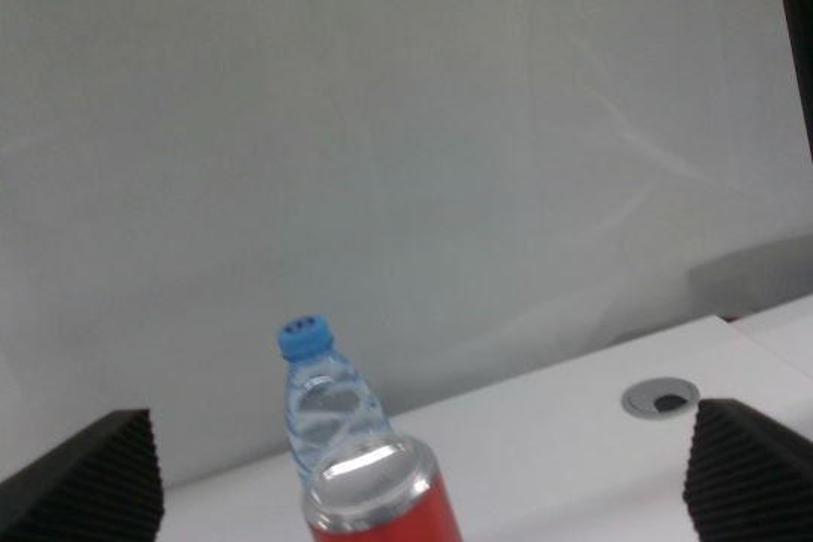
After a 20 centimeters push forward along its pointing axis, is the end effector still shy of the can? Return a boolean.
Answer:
False
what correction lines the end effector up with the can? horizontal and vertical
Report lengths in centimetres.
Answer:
The sideways and vertical offset from the gripper's axis to the can is 1.5 centimeters to the left and 9.3 centimeters down.
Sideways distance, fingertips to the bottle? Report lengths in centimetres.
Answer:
The TCP must translate sideways to align with the bottle, by 4.9 centimeters to the left.
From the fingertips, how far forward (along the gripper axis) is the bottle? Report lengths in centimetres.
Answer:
Measured along the approach axis, the fingertips are short of the bottle by 25.5 centimeters.
